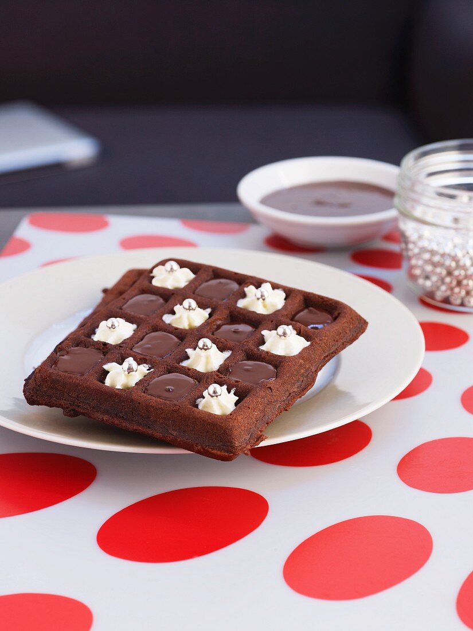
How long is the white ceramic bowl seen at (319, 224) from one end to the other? approximately 0.100 meters
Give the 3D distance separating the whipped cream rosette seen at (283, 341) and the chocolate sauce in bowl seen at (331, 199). approximately 0.240 meters
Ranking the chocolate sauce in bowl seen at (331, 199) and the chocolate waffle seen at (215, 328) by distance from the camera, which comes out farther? the chocolate sauce in bowl
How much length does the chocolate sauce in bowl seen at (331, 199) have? approximately 0.083 meters
